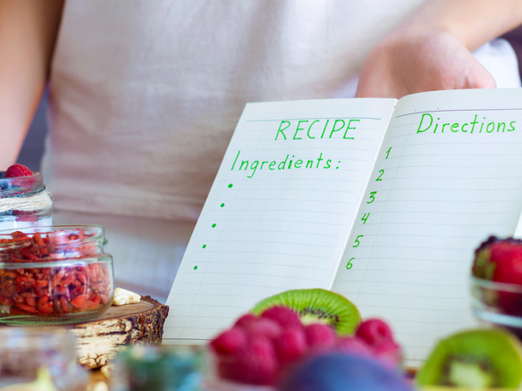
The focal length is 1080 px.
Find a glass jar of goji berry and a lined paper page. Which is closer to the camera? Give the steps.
Glass jar of goji berry: at (48, 274), depth ≈ 60.6 cm
Lined paper page: at (276, 210), depth ≈ 66.6 cm
Compare the depths: 60.6 < 66.6
Closer to the camera: glass jar of goji berry
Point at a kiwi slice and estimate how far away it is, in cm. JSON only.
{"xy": [315, 308], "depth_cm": 57.8}
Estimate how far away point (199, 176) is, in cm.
84.5
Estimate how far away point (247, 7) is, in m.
0.819
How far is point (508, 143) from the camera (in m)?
0.626
